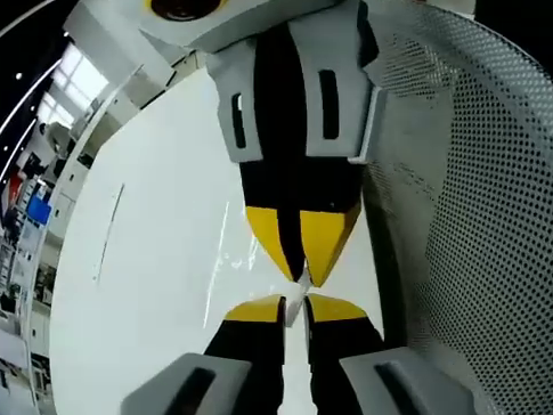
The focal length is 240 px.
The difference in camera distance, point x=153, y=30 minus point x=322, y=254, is -4.6 cm.
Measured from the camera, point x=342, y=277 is 21.4 cm away.
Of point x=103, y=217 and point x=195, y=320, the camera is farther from point x=103, y=217.
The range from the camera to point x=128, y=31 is 268.0 cm.
